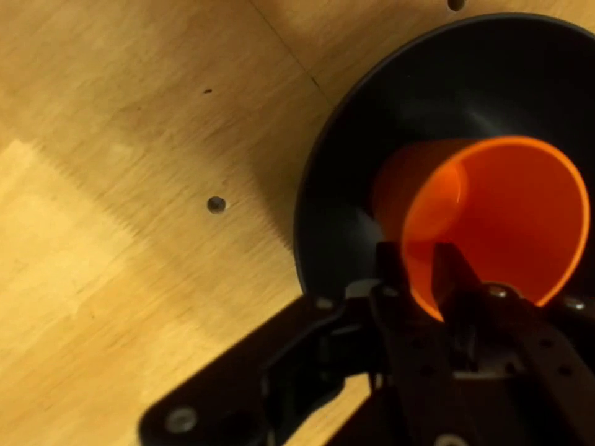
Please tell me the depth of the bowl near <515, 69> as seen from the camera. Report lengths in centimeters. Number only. 19.8
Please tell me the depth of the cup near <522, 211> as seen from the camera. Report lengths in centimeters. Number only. 19.7
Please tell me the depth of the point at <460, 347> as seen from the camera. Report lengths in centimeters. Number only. 13.4
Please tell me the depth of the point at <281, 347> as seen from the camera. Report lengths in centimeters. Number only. 10.2
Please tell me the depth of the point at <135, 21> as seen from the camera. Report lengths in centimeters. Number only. 21.3
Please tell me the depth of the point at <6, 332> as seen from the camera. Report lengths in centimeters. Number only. 25.7
